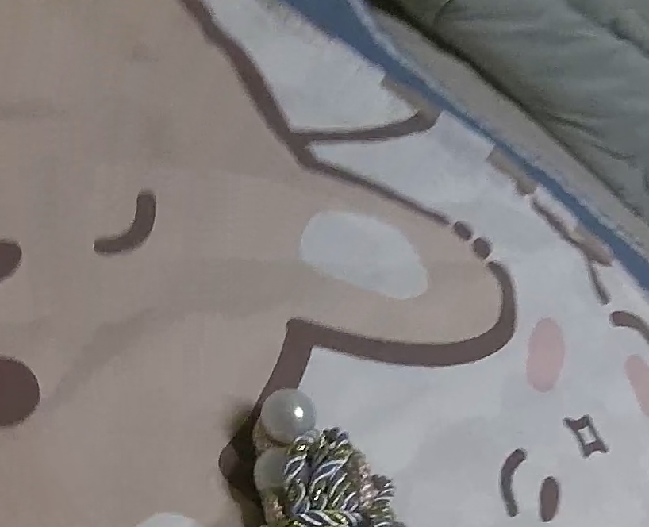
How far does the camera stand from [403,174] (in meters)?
0.32

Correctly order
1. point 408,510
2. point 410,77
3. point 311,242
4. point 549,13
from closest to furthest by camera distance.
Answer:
point 408,510, point 311,242, point 410,77, point 549,13

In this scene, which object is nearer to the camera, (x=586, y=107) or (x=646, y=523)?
(x=646, y=523)

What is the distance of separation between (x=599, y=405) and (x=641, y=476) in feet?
0.18

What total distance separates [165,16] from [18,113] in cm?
9.7

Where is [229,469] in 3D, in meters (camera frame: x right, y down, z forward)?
(-0.033, 0.069, 0.191)

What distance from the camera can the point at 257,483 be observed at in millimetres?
182

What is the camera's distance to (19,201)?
0.20m

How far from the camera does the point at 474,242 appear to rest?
31.8cm

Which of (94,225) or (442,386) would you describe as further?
(442,386)

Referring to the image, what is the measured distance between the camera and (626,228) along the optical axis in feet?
1.64

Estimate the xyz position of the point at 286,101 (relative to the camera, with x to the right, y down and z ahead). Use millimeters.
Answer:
(-21, -87, 307)

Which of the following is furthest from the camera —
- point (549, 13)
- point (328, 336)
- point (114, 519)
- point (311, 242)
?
point (549, 13)

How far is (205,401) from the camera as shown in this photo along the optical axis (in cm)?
20.1

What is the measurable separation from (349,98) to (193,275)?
0.15 metres

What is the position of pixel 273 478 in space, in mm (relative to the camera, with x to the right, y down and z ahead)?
(-17, 68, 179)

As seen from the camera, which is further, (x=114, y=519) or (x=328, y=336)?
(x=328, y=336)

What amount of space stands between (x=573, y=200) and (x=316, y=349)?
0.29 m

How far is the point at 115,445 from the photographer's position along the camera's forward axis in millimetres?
175

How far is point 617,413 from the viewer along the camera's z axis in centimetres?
31.4

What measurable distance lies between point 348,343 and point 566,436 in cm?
13.2

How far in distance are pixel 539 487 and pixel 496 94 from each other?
37.4cm

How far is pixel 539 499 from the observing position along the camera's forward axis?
0.809 feet
